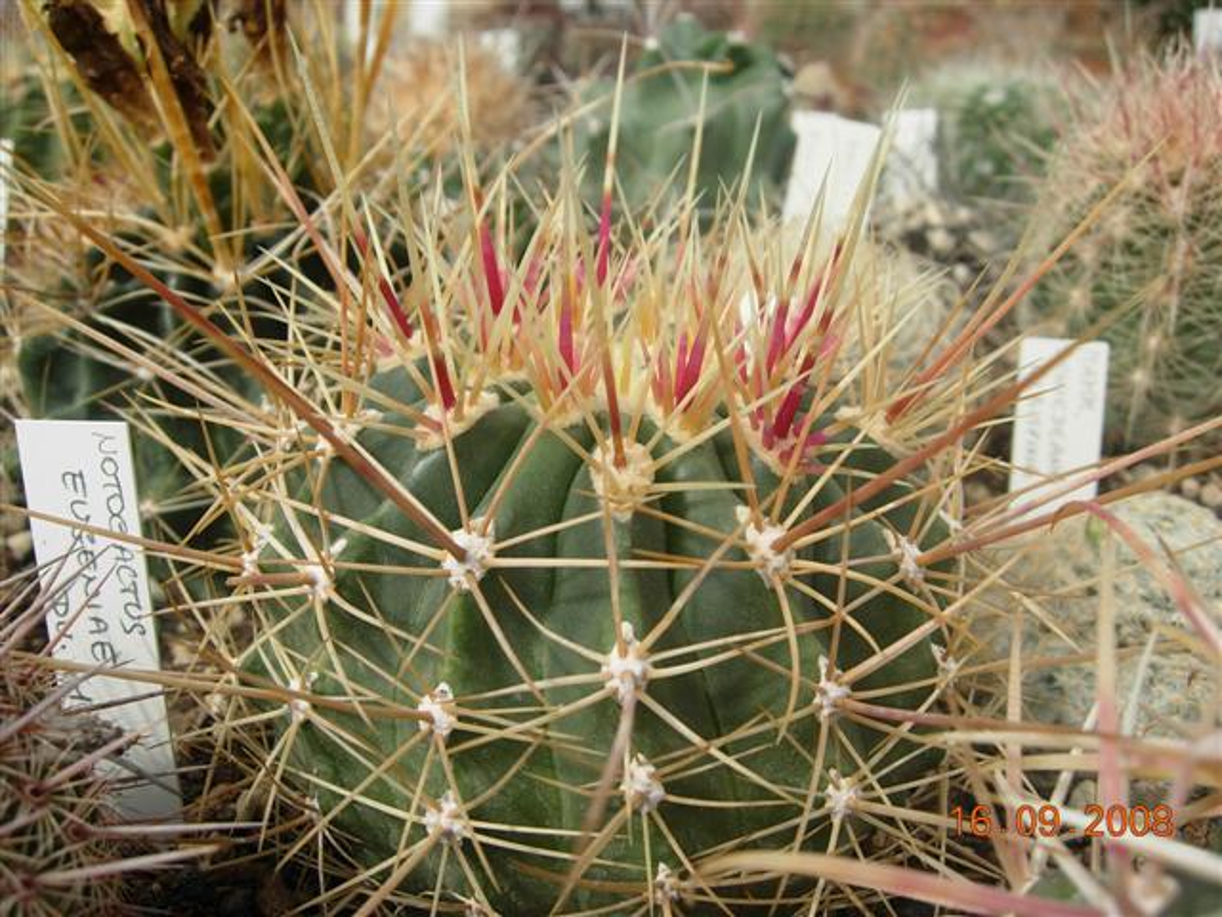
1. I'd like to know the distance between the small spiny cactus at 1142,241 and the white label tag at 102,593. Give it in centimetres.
They're about 21.5 cm apart.
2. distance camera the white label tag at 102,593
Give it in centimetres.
Maybe 25.5 cm.
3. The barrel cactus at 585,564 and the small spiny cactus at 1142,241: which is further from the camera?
That would be the small spiny cactus.
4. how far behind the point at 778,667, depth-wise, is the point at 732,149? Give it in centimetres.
Roughly 21.6 cm.
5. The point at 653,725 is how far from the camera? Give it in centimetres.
Depth: 21.6 cm.
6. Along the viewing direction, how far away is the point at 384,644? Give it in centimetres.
I'd say 22.7 cm.
